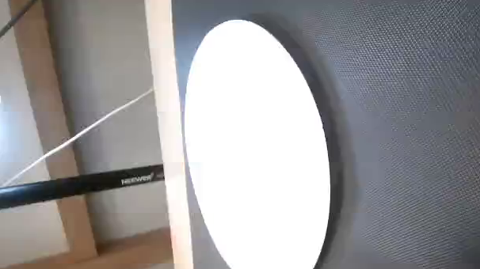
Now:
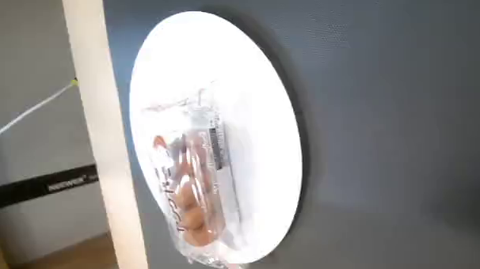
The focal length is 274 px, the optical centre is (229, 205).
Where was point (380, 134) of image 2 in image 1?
[394, 180]
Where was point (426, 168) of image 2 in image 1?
[455, 236]
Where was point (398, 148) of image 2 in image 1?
[417, 202]
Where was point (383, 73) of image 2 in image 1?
[401, 99]
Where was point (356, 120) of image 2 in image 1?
[364, 158]
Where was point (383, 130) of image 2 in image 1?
[398, 175]
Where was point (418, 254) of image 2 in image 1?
out of view
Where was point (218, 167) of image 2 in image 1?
moved
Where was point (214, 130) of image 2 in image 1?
moved
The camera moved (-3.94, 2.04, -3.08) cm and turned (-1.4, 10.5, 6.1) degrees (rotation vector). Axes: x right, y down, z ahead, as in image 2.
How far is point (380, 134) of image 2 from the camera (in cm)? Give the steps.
Match in image 1: (394, 180)
Lens distortion: small
With the camera's turn undone = (394, 180) rotated by (1.4, -10.5, -6.1) degrees = (329, 162)
Parallax in x = 329 − 380 = -51 px
Pixels from centre = 329 − 229 = 100 px
Depth = (focal length × move right − pixels from centre × move ahead) ÷ parallax = (274 × (-3.94) − 100 × (-3.08)) ÷ (-51) = (-1079.56 − (-308)) ÷ (-51) = -771.56 ÷ (-51) = 15.1 cm
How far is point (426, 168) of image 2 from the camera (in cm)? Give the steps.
Match in image 1: (455, 236)
Lens distortion: small
With the camera's turn undone = (455, 236) rotated by (1.4, -10.5, -6.1) degrees = (382, 207)
Parallax in x = 382 − 426 = -44 px
Pixels from centre = 382 − 229 = 153 px
Depth = (focal length × move right − pixels from centre × move ahead) ÷ parallax = (274 × (-3.94) − 153 × (-3.08)) ÷ (-44) = (-1079.56 − (-471.24)) ÷ (-44) = -608.32 ÷ (-44) = 13.8 cm
